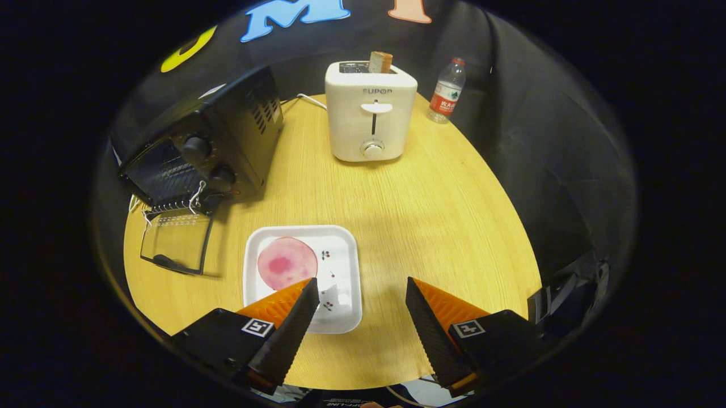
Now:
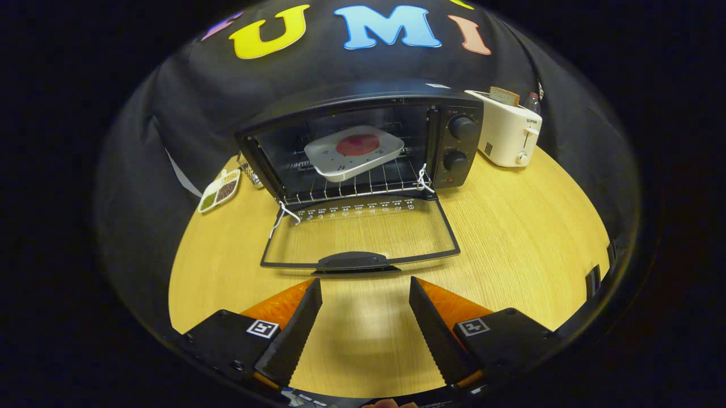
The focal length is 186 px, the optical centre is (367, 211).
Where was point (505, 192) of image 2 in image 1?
[319, 199]
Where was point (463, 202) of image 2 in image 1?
[254, 212]
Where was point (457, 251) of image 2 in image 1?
[195, 272]
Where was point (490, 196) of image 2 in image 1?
[291, 205]
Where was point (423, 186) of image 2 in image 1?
[198, 204]
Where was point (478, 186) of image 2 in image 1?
[287, 189]
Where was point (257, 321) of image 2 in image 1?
on the gripper
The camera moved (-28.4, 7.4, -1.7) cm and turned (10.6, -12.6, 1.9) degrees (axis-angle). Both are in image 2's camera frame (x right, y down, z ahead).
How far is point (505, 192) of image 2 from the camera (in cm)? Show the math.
In image 1: (319, 199)
Lens distortion: too large to triangulate
Depth ~ 29.2 cm
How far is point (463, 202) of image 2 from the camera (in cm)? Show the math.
In image 1: (254, 212)
Lens distortion: too large to triangulate
Depth ~ 29.5 cm
